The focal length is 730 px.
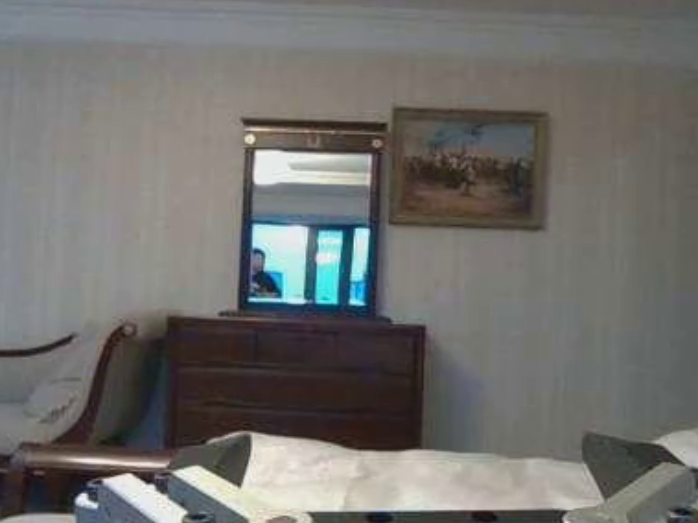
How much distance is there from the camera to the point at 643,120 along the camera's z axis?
3.717m

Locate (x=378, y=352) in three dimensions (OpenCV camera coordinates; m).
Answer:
(0.131, 0.404, 3.203)

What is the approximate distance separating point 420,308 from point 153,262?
1.384 meters

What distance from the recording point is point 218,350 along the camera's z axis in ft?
10.582

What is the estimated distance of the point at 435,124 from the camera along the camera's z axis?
374.2 centimetres

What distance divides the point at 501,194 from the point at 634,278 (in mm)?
809

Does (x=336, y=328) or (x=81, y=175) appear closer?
(x=336, y=328)

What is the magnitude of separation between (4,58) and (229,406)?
219.8 cm

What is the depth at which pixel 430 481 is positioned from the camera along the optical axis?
139.7 centimetres

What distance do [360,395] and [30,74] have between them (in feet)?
7.829

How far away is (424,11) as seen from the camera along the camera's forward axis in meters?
3.760

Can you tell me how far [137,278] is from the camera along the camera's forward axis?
147.57 inches

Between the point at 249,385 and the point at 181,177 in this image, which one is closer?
the point at 249,385

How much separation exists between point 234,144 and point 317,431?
5.053 ft

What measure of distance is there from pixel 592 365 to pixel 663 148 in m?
1.187

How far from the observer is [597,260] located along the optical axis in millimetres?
3680

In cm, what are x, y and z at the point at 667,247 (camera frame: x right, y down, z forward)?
(164.2, -7.1, 367.2)

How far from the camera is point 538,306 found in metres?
3.675

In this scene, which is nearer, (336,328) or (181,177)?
(336,328)

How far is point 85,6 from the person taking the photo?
150.73 inches

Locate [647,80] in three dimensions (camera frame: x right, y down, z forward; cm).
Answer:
(155.1, -94.4, 372.8)
